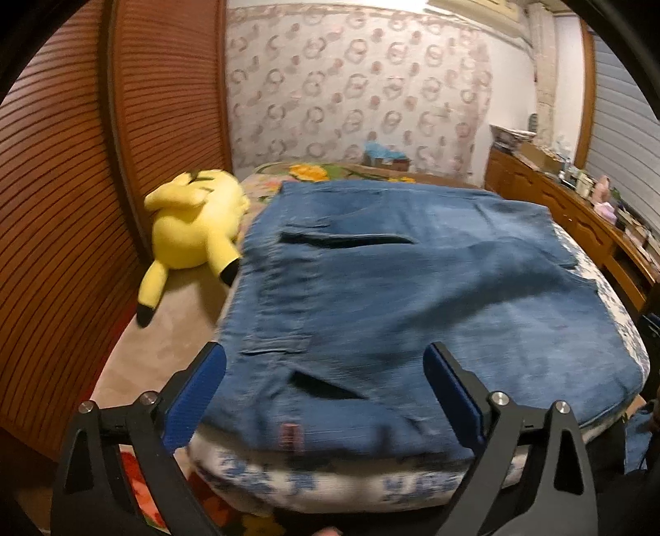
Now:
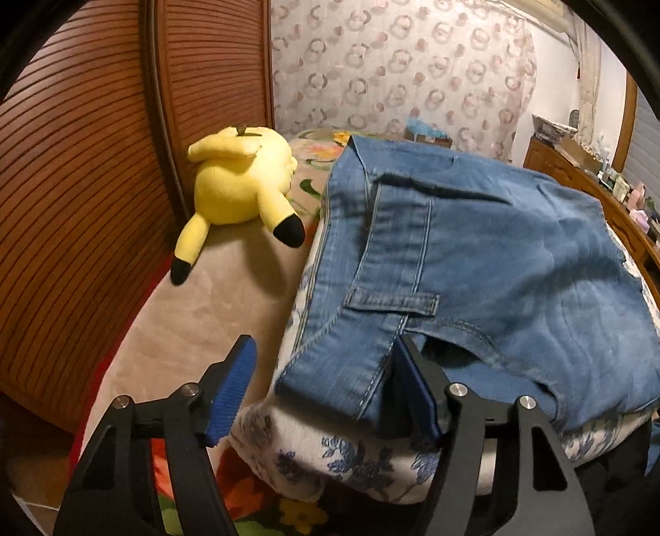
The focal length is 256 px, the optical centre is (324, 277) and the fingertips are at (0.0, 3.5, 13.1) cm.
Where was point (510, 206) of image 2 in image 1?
[407, 244]
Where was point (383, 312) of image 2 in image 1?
[267, 353]
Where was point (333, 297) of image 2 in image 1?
[235, 345]
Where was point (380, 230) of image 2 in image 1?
[274, 285]
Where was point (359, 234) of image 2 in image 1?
[263, 288]
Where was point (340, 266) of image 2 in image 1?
[244, 318]
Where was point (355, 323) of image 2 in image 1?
[247, 364]
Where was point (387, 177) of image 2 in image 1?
[283, 234]
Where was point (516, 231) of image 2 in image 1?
[406, 269]
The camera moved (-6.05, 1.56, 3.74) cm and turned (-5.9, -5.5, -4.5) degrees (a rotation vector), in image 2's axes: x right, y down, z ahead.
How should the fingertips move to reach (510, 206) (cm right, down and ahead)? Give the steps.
Match in image 1: (407, 244)
Lens distortion: too large to triangulate
Depth: about 16.4 cm
Right of the camera: about 15.4 cm
Down from the camera: about -5.9 cm
Offset = (right, down, depth) - fingertips = (15.4, -5.9, 16.4) - (0.0, 3.5, 13.1) = (15.4, -9.4, 3.3) cm
Is that point where the fingertips would close? no
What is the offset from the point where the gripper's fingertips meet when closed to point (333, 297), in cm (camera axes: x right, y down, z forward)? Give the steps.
Match in image 1: (235, 345)
Lens distortion: too large to triangulate
Depth: about 15.6 cm
Right of the camera = (x - centre x) * depth / focal length = (333 - 324) * 15.6 / 256 = 0.5 cm
Down from the camera = (y - centre y) * depth / focal length = (297 - 277) * 15.6 / 256 = 1.2 cm
Offset = (right, down, depth) - fingertips = (0.5, 1.2, 15.6) - (0.0, 3.5, 13.1) = (0.5, -2.3, 2.5) cm
Is that point where the fingertips would close? no
